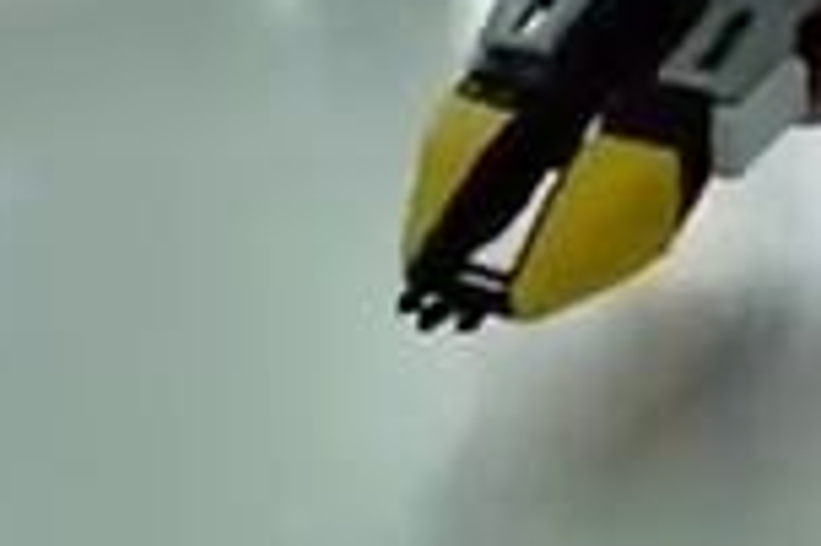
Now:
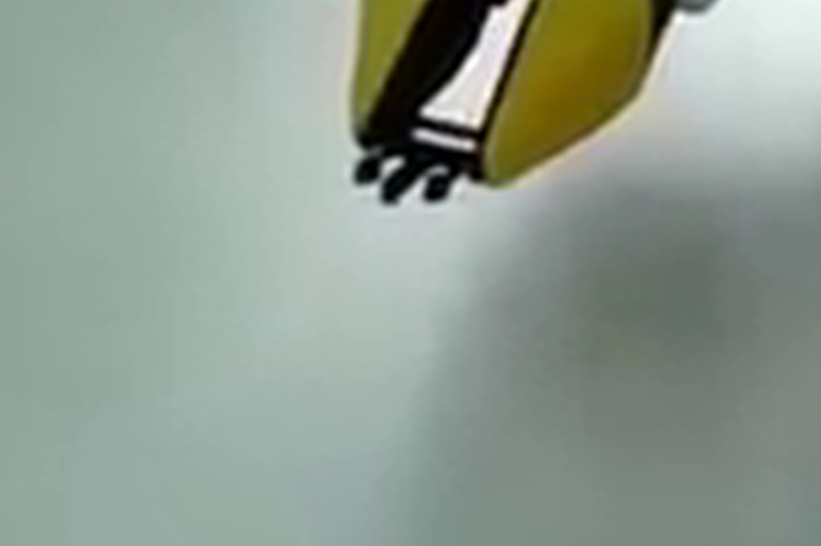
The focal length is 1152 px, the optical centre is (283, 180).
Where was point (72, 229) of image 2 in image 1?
[545, 467]
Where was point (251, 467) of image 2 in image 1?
out of view
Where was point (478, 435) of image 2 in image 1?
out of view
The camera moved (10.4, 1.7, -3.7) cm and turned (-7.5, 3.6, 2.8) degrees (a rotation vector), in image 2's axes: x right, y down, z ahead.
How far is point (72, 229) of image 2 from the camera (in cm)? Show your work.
In image 1: (545, 467)
Lens distortion: too large to triangulate
Depth ≈ 30.6 cm
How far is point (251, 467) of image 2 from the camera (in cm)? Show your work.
In image 1: out of view, so can't triangulate
Depth ≈ 22.1 cm
